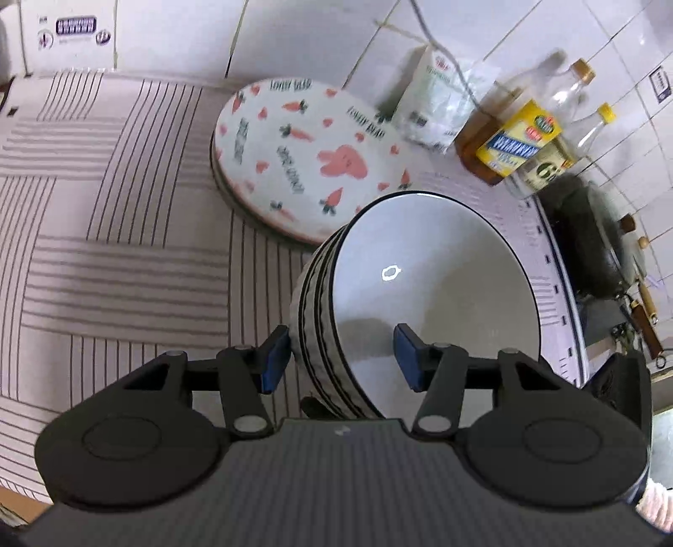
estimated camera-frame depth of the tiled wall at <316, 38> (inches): 11.5
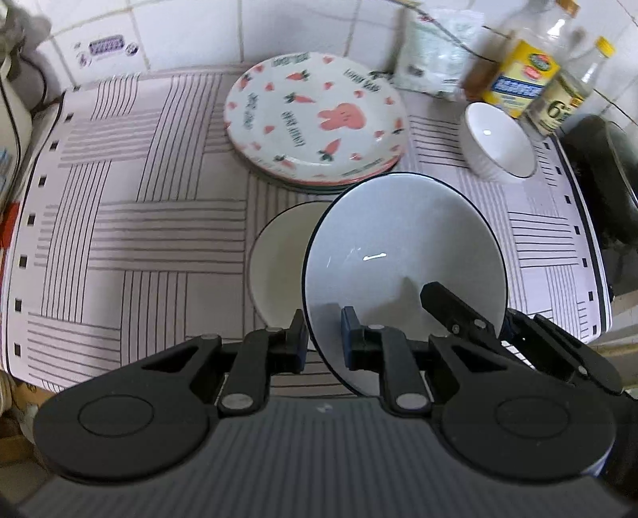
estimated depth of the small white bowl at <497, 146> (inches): 13.7
